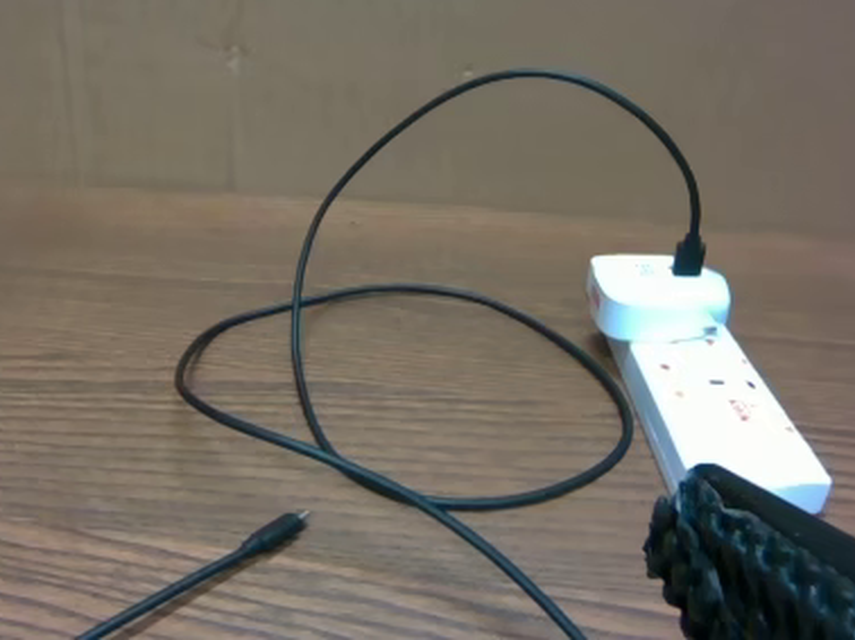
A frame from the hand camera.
To slip past the power strip without contact, should the gripper travel along the left or right part of the frame?
=> left
Would you agree or disagree with calling it a mistake to say the power strip is left of the gripper from the camera's view?
=> agree
